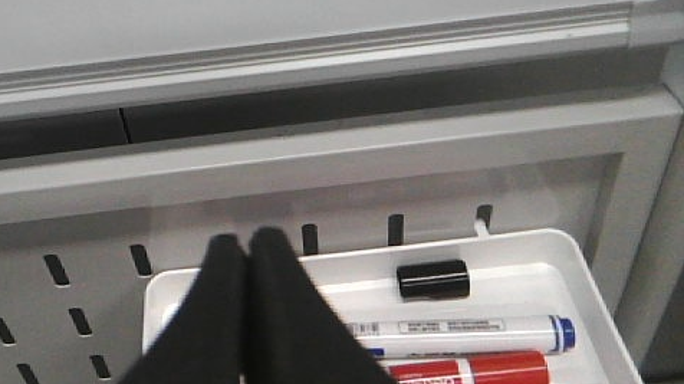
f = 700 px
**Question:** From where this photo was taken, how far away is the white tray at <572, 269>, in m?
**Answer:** The depth is 0.370 m.

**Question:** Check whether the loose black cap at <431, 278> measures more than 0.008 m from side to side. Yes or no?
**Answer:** Yes

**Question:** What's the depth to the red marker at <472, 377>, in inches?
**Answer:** Looks like 13.0 in.

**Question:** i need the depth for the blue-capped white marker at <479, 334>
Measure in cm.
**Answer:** 34.9 cm from the camera.

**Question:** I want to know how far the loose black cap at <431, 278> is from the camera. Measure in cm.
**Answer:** About 36.7 cm.

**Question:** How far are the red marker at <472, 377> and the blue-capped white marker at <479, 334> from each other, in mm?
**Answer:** They're about 24 mm apart.

